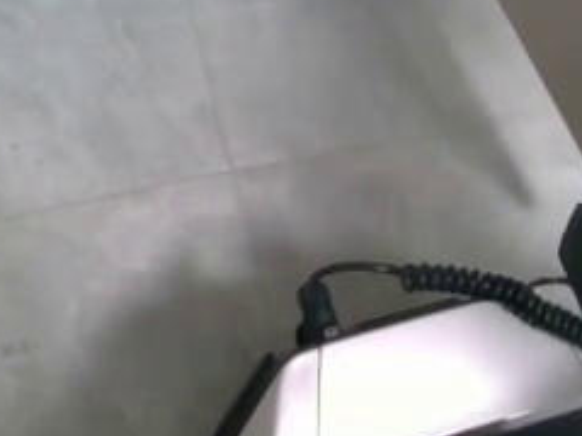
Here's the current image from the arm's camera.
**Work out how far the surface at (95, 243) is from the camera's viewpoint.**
79.3 cm

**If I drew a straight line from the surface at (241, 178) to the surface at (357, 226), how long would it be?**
13.6 cm

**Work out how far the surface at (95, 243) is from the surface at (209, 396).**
19.4 cm

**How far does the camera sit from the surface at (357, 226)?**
86.4 cm

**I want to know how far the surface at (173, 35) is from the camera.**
86.8 cm

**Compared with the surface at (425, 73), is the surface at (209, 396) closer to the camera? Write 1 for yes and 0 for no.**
1

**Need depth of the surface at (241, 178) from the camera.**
84.7 cm

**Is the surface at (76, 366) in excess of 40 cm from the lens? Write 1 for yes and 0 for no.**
1

